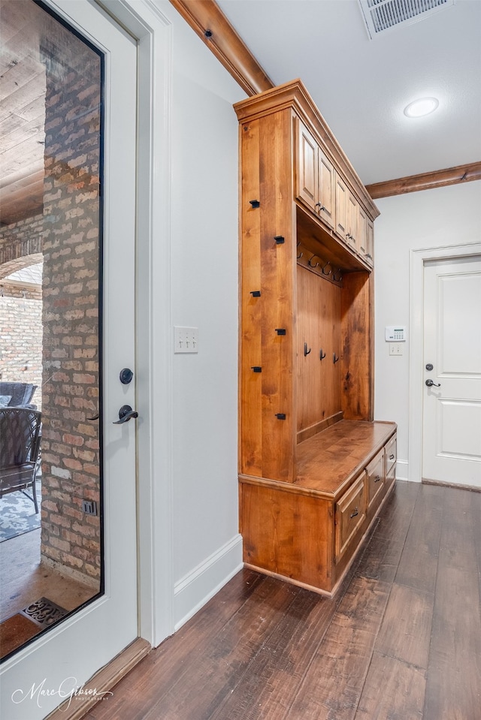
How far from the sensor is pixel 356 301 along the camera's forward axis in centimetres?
367

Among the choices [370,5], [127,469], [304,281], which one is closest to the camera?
[127,469]

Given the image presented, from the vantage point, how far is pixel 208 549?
183cm

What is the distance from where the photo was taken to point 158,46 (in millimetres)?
1520

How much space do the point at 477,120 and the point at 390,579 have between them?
3.04 m

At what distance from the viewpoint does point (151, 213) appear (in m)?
1.49

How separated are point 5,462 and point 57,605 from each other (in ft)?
1.74

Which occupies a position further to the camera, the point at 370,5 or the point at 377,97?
the point at 377,97

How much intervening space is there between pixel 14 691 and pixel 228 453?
1190mm

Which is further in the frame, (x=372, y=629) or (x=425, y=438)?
(x=425, y=438)

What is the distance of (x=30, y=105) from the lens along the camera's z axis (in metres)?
1.18

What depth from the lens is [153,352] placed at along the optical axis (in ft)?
4.92

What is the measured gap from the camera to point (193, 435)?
1749mm

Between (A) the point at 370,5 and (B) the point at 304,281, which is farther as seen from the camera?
(B) the point at 304,281

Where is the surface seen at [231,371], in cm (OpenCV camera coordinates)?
(-5, 6, 204)

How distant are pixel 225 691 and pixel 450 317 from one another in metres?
3.27

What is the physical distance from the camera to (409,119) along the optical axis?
2.70m

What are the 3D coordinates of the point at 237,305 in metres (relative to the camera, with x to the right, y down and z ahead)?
(-0.01, -0.30, 2.10)

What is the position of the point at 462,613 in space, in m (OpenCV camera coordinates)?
(1.00, 1.14, 1.71)

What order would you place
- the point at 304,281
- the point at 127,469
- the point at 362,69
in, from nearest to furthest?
the point at 127,469 < the point at 362,69 < the point at 304,281

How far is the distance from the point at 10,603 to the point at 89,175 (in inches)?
55.2

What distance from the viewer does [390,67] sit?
2213mm

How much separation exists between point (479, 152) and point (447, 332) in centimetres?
149
